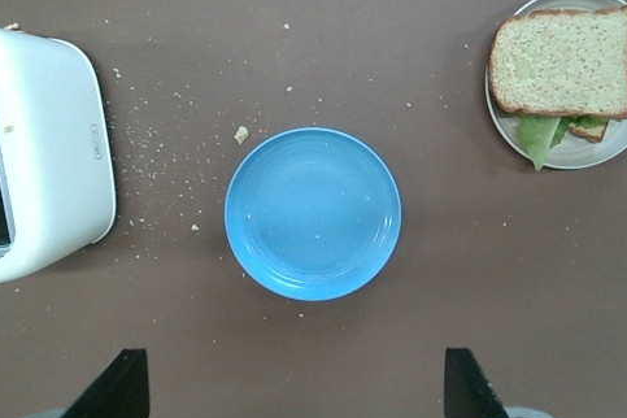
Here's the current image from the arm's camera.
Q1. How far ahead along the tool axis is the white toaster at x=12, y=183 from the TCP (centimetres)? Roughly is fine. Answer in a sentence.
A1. Counting only the direction the gripper points, the white toaster at x=12, y=183 is ahead of the jaw tips by 25 centimetres.

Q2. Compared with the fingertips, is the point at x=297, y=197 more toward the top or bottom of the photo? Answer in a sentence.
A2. The point at x=297, y=197 is nearer the top of the photo than the fingertips.

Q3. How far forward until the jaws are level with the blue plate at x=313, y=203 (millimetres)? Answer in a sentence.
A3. Looking down the gripper's axis, the fingertips are behind the blue plate at x=313, y=203 by 419 millimetres.

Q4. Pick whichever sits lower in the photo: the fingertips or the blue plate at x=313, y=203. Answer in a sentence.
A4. The fingertips are lower in the photo.

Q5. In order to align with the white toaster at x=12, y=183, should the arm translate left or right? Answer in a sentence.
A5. In this image, the white toaster at x=12, y=183 sits on the gripper's left.

